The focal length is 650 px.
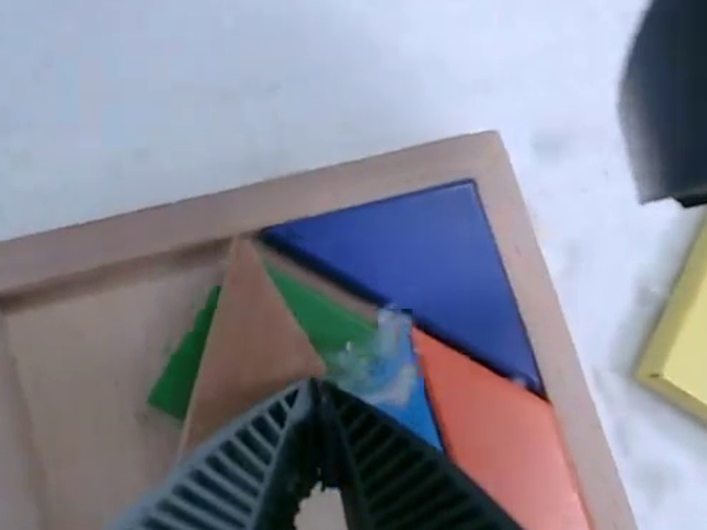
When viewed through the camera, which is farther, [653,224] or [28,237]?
[653,224]

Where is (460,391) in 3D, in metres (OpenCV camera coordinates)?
(0.020, 0.024, 0.124)

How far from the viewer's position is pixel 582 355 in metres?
0.137

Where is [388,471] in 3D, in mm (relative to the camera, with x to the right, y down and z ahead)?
(5, 30, 96)

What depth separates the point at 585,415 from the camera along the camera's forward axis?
0.430 ft

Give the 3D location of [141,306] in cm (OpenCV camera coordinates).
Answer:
(-3.9, 0.8, 12.0)

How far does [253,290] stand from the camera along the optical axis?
11.9cm

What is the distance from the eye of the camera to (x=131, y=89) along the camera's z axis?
129mm

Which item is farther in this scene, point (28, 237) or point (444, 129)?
point (444, 129)

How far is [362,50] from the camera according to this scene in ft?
0.451

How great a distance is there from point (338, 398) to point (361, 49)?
7.2cm

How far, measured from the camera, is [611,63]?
0.472 ft

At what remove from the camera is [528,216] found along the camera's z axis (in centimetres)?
13.4

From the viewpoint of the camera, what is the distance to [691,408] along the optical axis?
0.137 meters

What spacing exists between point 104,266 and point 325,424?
0.162 ft

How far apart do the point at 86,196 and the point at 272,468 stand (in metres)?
0.065

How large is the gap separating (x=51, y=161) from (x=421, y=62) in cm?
7.7

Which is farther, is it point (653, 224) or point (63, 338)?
point (653, 224)

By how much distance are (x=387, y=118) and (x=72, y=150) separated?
63 millimetres

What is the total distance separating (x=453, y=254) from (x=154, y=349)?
6.0 centimetres

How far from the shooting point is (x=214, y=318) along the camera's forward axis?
0.116 m
